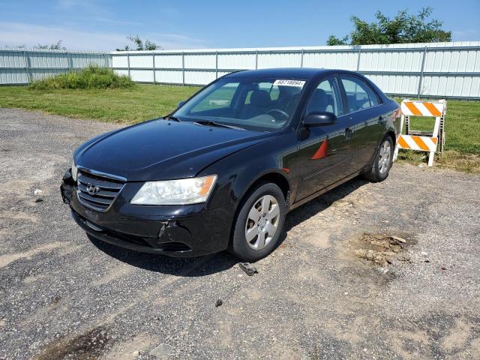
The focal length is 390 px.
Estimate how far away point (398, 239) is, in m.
4.01
